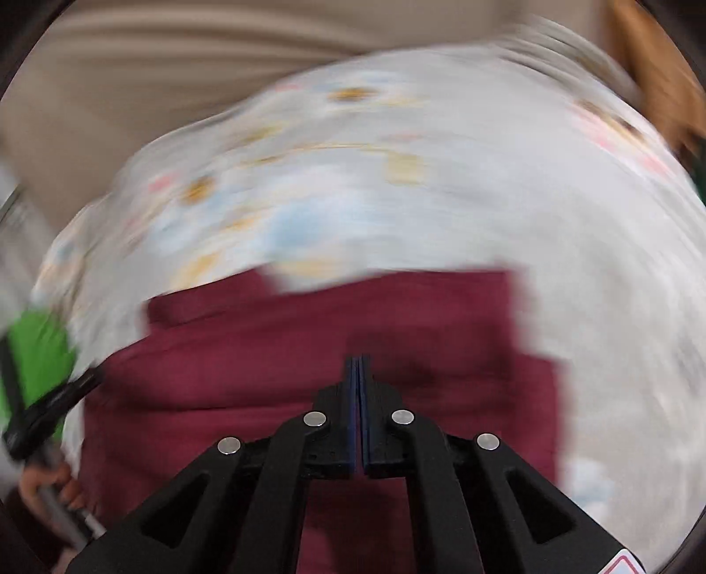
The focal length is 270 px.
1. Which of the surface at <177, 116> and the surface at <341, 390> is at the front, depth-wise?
Closer: the surface at <341, 390>
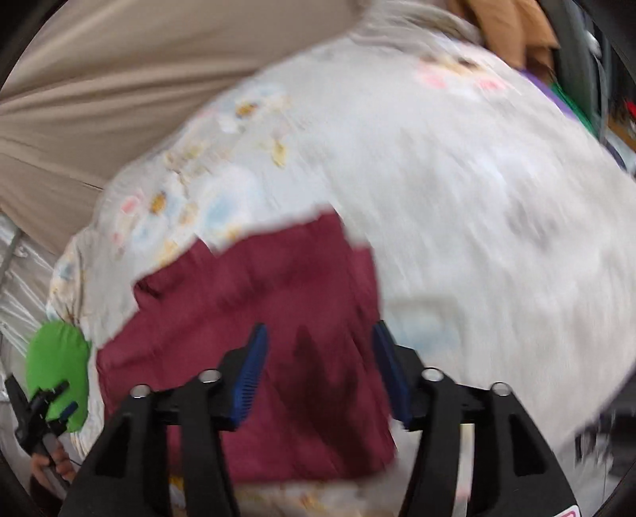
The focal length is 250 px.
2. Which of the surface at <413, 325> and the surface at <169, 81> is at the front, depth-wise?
Closer: the surface at <413, 325>
